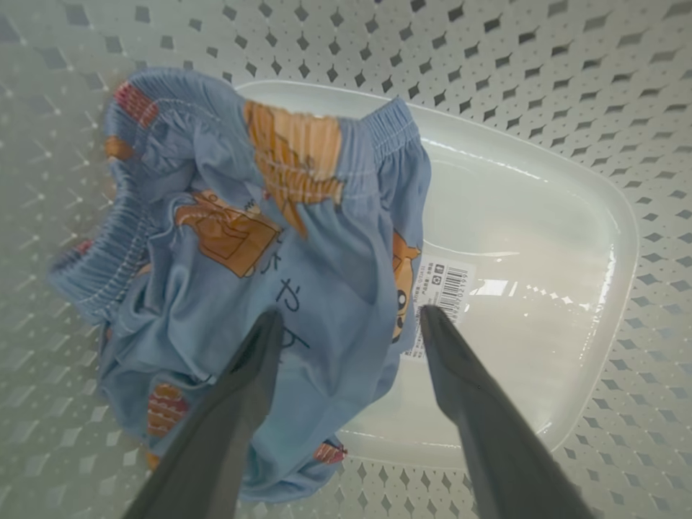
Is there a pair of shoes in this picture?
No, there are no shoes in view.
Estimate the camera's range to pixel (x=14, y=273). I need it in cm. Don't use digits.
ten centimetres
The clothes at pixel (x=229, y=216) and pixel (x=647, y=283): which of them is farther from the lens?
pixel (x=647, y=283)
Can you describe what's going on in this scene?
A crumpled piece of blue fabric with a cartoon print lies partly over a white, rounded tray with a barcode label. Both rest on a pale surface patterned with small diamond shapes. Two dark, blurry gripper fingers reach in from the bottom.
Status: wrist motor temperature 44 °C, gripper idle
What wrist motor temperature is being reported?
44 °C
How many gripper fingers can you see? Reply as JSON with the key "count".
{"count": 2}
